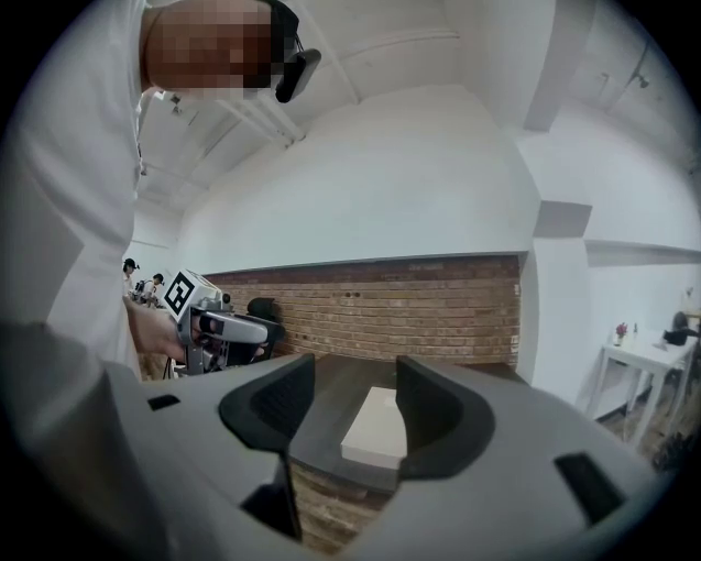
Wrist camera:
Which one is more in the foreground, the point at [415, 420] or the point at [347, 177]?
1) the point at [415, 420]
2) the point at [347, 177]
1)
Which of the two, the point at [333, 176] or the point at [491, 250], is further from the camera?
1) the point at [333, 176]
2) the point at [491, 250]
1)
Is the point at [255, 156] further away from the camera than the point at [472, 295]?
1) No
2) Yes
2)
How far back from the lens is the point at [404, 184]?
1) 45.2 centimeters
2) 94.2 centimeters
2)
Compute the norm of the vector from the point at [491, 250] to the point at [333, 176].
1) 201.2 centimeters
2) 118.8 centimeters
2)
